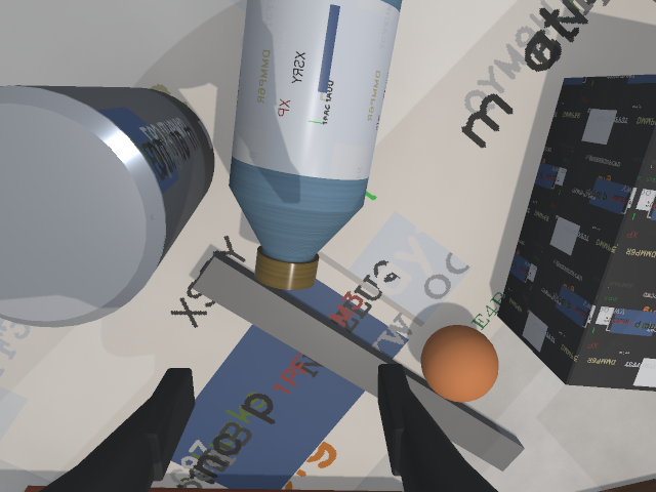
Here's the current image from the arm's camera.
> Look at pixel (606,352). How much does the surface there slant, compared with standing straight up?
~90 deg
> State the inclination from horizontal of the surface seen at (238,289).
~0 deg
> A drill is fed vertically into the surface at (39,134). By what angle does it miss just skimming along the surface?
~90 deg
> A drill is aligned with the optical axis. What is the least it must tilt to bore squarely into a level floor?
~19 deg
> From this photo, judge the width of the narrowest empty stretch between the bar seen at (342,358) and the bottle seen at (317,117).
~1.5 centimetres
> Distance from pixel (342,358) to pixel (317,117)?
~14.8 centimetres
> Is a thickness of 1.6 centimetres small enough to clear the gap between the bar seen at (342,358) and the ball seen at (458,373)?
no
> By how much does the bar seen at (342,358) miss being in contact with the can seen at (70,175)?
~2.5 centimetres
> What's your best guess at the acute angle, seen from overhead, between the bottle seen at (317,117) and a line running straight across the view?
~81 deg
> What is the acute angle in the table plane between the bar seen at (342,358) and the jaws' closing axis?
~37 deg
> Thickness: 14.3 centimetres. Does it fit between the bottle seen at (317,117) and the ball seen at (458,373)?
no
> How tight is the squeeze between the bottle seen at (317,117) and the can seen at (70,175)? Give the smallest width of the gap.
~1.0 centimetres
